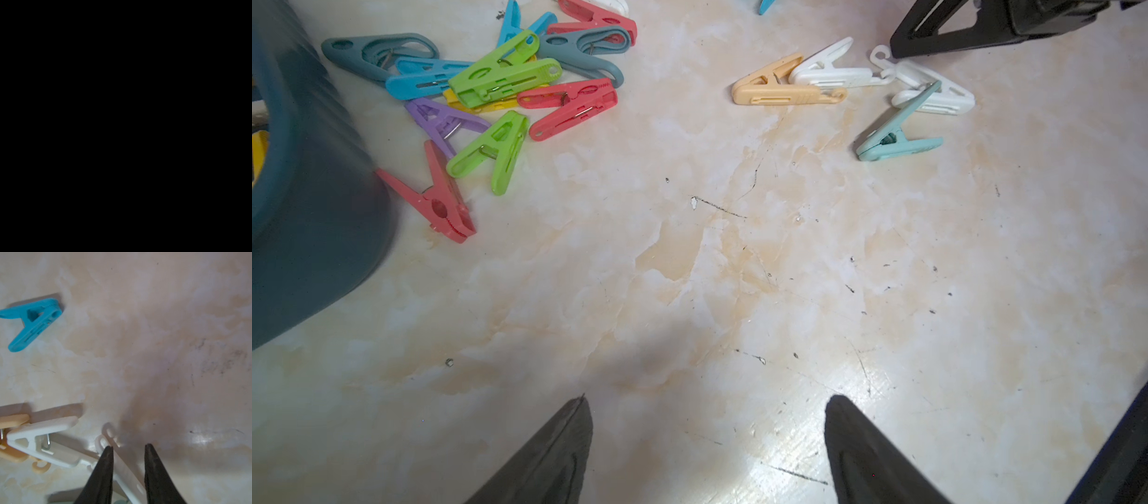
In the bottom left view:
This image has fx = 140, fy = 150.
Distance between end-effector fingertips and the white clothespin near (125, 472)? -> About 16 mm
